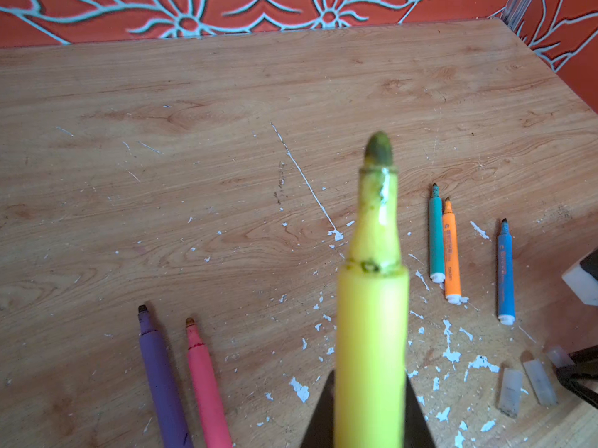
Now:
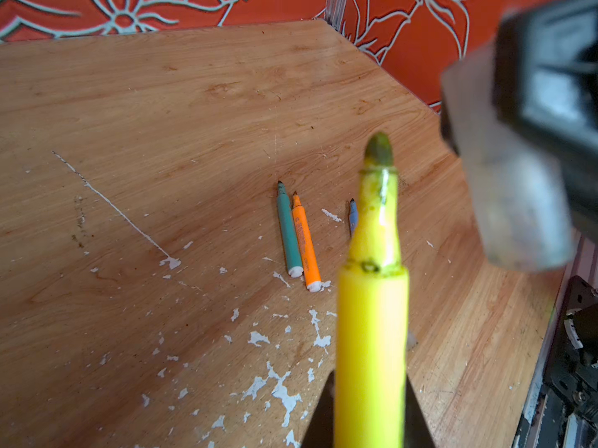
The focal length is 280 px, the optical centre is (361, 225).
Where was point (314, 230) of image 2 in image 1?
[460, 241]
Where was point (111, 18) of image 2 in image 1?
[320, 15]
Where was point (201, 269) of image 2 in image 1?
hidden
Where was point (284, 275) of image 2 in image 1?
[425, 276]
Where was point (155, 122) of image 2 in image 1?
[339, 108]
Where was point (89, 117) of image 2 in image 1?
[295, 98]
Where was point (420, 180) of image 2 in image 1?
[588, 216]
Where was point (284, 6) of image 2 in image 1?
[463, 4]
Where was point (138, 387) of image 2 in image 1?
[301, 331]
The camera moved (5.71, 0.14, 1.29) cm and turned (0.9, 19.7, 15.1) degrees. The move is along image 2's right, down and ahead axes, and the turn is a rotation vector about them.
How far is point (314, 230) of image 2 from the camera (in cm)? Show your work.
Match in image 1: (460, 241)
Lens distortion: small
Without the rotation = (460, 241) rotated by (-0.9, -19.7, -15.1) degrees = (362, 232)
Parallax in x = 362 − 314 = 48 px
Pixels from centre = 362 − 361 = 1 px
Depth = (focal length × move right − pixels from centre × move ahead) ÷ parallax = (280 × 5.71 − 1 × 1.29) ÷ 48 = (1598.8 − 1.29) ÷ 48 = 1597.51 ÷ 48 = 33.3 cm
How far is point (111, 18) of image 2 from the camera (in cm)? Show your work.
Match in image 1: (320, 15)
Lens distortion: small, but non-square pixels can throw off triangulation
Estimated depth ≈ 42.6 cm
